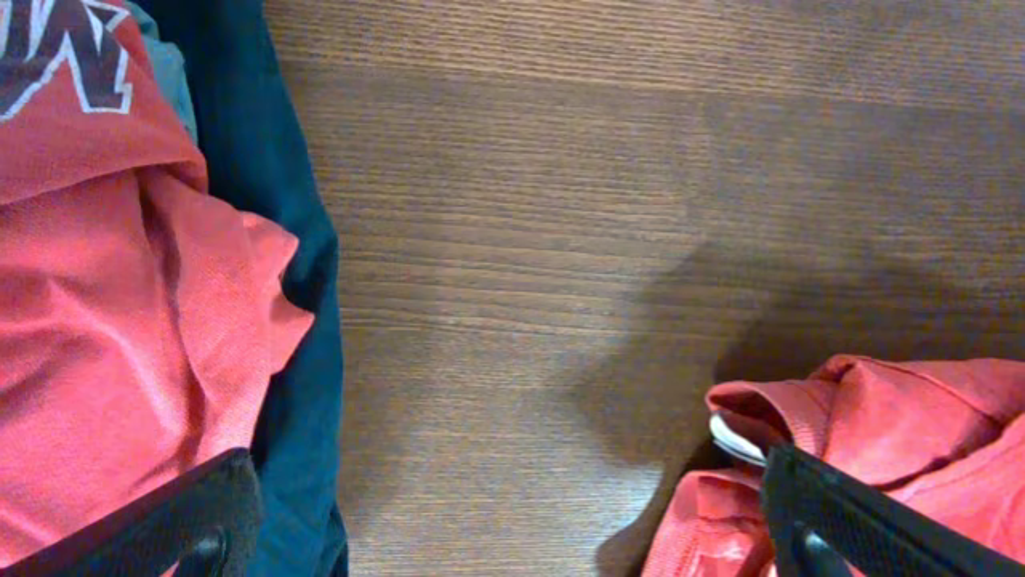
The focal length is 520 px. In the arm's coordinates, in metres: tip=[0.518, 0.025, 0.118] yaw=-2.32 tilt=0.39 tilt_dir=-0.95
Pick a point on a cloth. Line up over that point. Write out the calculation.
Cloth: pixel (154, 327)
Spot straight below the gripper: (487, 349)
Error right in the image ≈ -0.086 m
Error up in the image ≈ 0.021 m
Image right, in the arm's axes = (cos(yaw), sin(yaw)) = (cos(-2.32), sin(-2.32)) = (-0.681, -0.732)
Image up, in the arm's axes = (-sin(yaw), cos(yaw)) = (0.732, -0.681)
Move = error right × image right + error up × image up = -0.086 × (-0.681, -0.732) + 0.021 × (0.732, -0.681) = (0.074, 0.049) m
Target = tip + move = (0.518, 0.025) + (0.074, 0.049) = (0.592, 0.074) m
Length of the move = √(0.074² + 0.049²) = 0.089 m
Lined up already (within 0.02 m)? 0.089 ≥ 0.02, so no
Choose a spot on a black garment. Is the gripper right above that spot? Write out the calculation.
Black garment: pixel (250, 135)
Spot straight below the gripper: (487, 349)
Error right in the image ≈ -0.079 m
Error up in the image ≈ 0.078 m
Image right, in the arm's axes = (cos(yaw), sin(yaw)) = (cos(-2.32), sin(-2.32)) = (-0.681, -0.732)
Image up, in the arm's axes = (-sin(yaw), cos(yaw)) = (0.732, -0.681)
Move = error right × image right + error up × image up = -0.079 × (-0.681, -0.732) + 0.078 × (0.732, -0.681) = (0.111, 0.005) m
Target = tip + move = (0.518, 0.025) + (0.111, 0.005) = (0.629, 0.030) m
Length of the move = √(0.111² + 0.005²) = 0.111 m
Lined up (within 0.02 m)? 0.111 ≥ 0.02, so no
